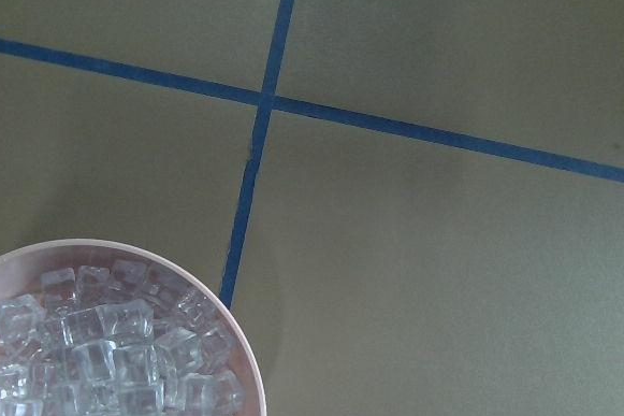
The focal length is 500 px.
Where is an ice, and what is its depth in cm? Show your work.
Pixel: (92, 356)
Edge pixels: (93, 341), (93, 379)
Size in pixels = 379 - 341 = 38 px
Physical size ≈ 2.4 cm
Distance = focal length * physical size / size in pixels = 500 * 2.4 / 38 = 31.6 cm
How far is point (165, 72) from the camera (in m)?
0.364
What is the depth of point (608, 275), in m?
0.373
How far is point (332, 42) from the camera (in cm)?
36.5
